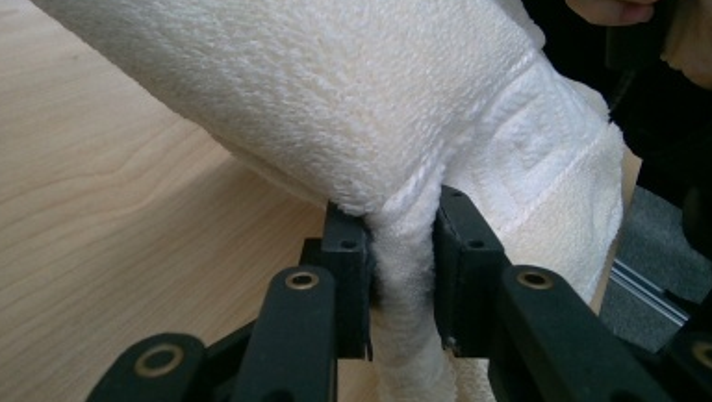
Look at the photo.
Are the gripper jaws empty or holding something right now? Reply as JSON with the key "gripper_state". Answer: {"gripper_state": "holding something"}
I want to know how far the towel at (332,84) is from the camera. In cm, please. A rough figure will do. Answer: 8 cm
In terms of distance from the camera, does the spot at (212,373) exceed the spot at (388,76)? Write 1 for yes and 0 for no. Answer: 0
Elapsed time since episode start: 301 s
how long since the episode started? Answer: It has been 301 s since the episode started.
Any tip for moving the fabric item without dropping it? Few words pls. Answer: Keep the jaws closed, lift slowly
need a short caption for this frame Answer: Robot gripper pinching a white towel
